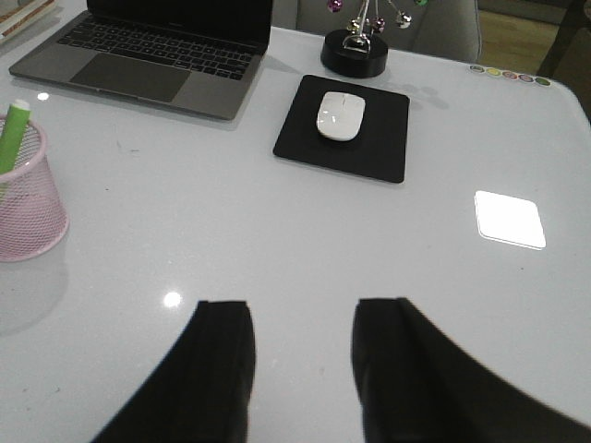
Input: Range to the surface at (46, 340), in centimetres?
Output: Around 36.5cm
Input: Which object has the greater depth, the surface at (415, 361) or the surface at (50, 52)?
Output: The surface at (50, 52)
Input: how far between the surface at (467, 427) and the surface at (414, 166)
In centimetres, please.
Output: Around 53.1cm
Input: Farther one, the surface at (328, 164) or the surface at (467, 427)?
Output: The surface at (328, 164)
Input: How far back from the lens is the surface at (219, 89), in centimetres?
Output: Around 62.7cm
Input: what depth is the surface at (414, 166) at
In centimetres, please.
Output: Around 57.6cm
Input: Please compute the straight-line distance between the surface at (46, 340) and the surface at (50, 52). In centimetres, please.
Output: Around 45.0cm
